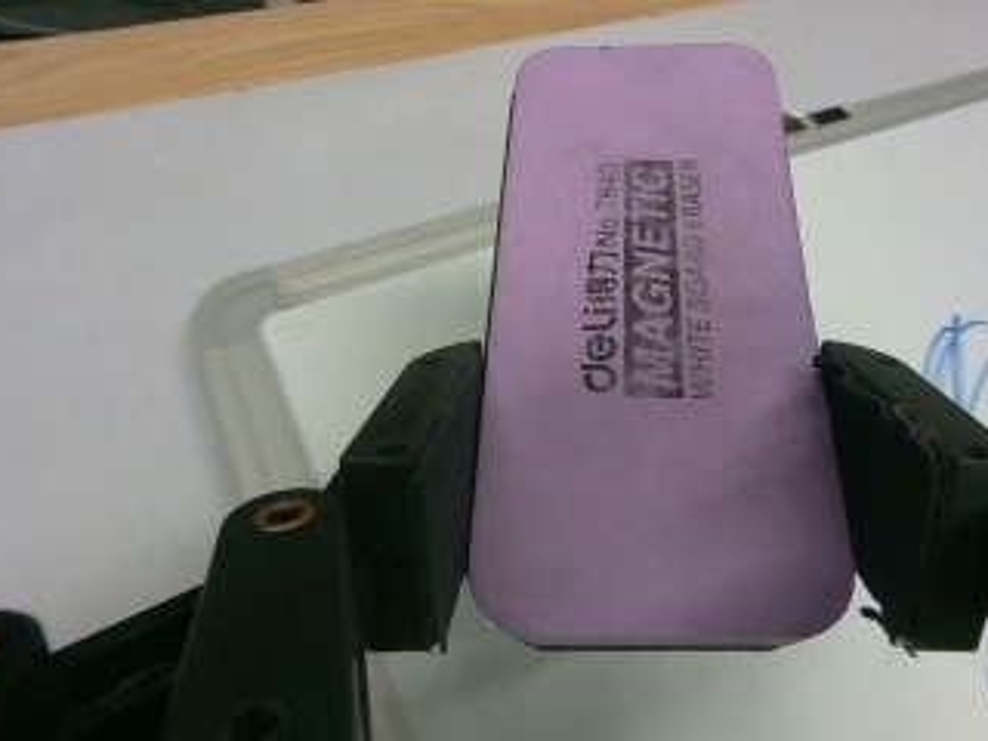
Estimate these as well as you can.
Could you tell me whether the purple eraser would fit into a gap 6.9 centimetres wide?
Yes
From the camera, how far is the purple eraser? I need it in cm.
Approximately 8.4 centimetres
